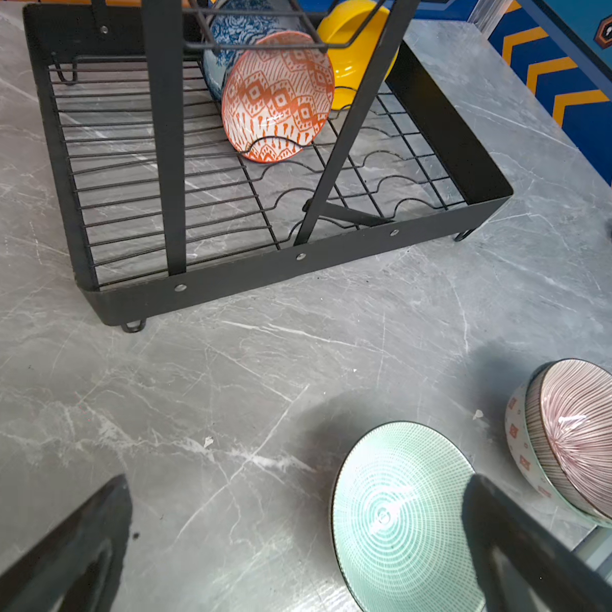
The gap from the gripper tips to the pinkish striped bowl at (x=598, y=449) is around 14 inches.
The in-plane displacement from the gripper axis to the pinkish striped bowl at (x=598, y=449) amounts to 11 inches to the right and 6 inches down.
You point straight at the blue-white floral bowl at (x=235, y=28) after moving 2 inches to the left and 7 inches up.
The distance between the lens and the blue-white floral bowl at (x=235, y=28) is 14 inches.
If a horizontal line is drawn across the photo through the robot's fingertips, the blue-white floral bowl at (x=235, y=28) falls above it.
